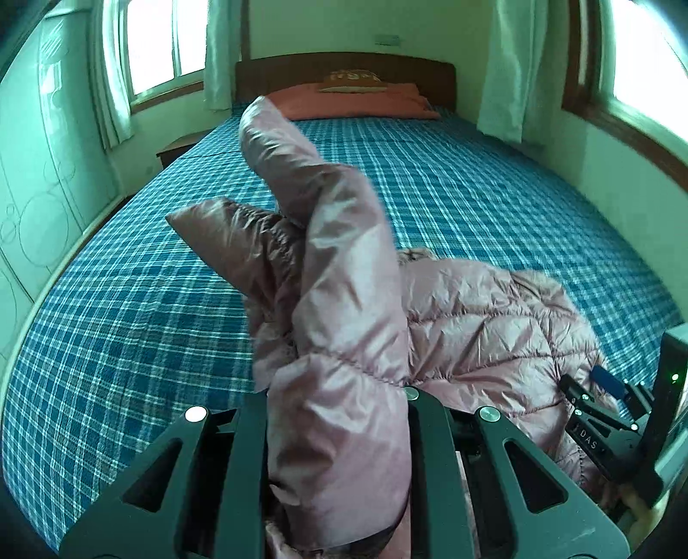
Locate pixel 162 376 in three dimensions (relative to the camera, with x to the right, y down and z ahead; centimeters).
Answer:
(-18.5, 9.9, 20.7)

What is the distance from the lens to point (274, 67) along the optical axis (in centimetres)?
121.4

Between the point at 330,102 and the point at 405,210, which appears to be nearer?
the point at 405,210

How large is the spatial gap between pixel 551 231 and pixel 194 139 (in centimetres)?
180.7

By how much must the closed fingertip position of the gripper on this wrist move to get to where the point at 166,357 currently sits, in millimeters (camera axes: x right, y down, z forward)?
(-188, 48, 92)

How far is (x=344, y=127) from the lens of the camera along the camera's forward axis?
0.91m

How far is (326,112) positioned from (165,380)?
1237 millimetres

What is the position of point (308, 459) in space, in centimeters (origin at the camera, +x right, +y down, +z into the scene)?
(-0.9, 4.5, 5.3)

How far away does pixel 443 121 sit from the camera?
1.12 m

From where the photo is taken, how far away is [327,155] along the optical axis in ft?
2.10

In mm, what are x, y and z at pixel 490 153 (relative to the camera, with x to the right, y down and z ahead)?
(518, -445, 756)

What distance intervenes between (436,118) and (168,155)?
1.59 meters

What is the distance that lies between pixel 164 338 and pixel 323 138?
76.7cm

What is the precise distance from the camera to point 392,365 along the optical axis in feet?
0.27

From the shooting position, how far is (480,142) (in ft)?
2.79

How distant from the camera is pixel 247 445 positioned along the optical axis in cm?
5.6

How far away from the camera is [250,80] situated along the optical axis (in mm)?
1248

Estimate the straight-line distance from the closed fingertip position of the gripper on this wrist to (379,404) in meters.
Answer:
0.06

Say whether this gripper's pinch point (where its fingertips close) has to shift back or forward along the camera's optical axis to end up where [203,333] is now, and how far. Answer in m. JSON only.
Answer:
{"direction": "forward", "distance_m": 0.118}

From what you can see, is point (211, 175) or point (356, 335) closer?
point (356, 335)

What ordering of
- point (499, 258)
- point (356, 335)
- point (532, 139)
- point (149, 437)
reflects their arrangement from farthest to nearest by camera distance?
point (532, 139) > point (499, 258) > point (149, 437) > point (356, 335)

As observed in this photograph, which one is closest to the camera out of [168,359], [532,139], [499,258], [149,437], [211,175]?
[149,437]

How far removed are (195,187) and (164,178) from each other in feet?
0.68

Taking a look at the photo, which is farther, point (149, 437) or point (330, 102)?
point (330, 102)

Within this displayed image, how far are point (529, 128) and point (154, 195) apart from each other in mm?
1198

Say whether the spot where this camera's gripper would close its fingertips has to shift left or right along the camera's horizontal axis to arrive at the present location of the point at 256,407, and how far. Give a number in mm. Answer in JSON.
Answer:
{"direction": "left", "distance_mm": 27}

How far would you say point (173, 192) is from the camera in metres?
0.52
